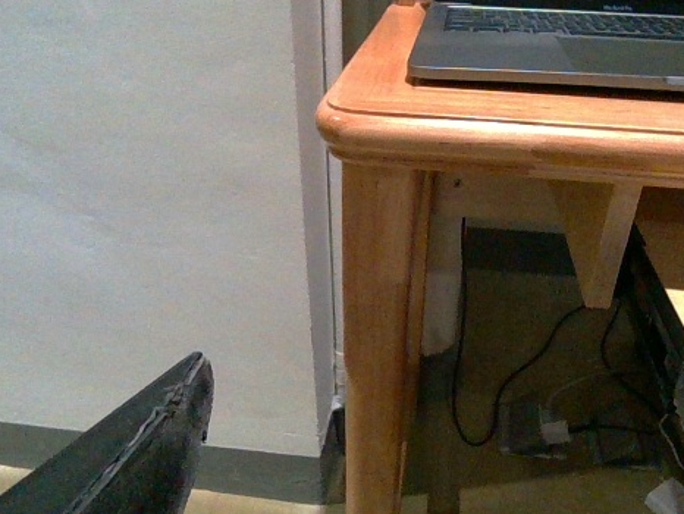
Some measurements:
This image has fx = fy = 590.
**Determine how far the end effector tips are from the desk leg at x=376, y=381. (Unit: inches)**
My estimate: 11.1 inches.

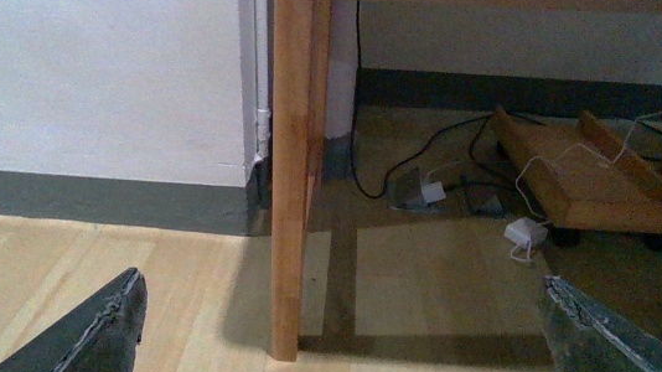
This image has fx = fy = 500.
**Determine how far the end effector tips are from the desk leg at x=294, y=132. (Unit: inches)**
My estimate: 16.0 inches.

